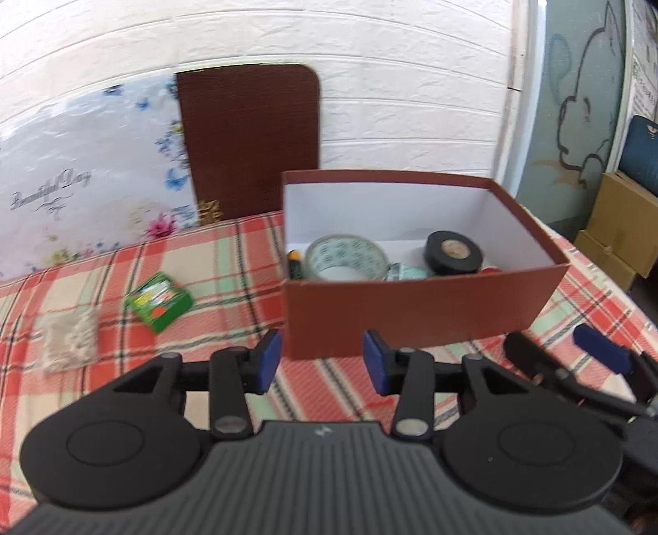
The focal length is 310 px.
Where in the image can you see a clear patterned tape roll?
(347,258)

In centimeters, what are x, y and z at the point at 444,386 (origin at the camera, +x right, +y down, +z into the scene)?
(4.2, 4.0, 9.1)

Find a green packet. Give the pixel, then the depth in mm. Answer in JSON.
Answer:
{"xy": [159, 301], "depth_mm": 295}

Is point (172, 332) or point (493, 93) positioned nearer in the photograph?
point (172, 332)

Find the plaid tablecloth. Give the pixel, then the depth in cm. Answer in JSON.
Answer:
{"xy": [230, 264], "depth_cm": 37.2}

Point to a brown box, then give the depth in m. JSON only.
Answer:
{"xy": [415, 312], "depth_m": 0.232}

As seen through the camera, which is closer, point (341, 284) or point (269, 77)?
point (341, 284)

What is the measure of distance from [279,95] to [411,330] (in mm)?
354

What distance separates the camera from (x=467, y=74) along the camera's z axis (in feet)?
1.57

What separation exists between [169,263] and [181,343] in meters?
0.14

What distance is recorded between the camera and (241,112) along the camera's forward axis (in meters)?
0.38

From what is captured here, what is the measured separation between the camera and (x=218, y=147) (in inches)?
15.69

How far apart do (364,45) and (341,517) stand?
0.54 m

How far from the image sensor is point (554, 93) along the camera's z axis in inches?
21.50

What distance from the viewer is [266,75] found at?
0.36 meters

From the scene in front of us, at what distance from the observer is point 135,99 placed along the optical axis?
311mm

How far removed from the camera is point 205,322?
0.30 m

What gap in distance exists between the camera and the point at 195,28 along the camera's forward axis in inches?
11.84

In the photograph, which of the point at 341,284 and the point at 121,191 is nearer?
the point at 341,284

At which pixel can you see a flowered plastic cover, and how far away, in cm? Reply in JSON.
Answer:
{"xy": [83, 185], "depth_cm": 33.8}

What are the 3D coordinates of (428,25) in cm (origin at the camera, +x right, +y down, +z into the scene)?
(19.3, -42.5, 39.8)

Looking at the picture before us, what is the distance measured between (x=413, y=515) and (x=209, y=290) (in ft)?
1.09

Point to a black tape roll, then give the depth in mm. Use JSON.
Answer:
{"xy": [452, 254], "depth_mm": 336}
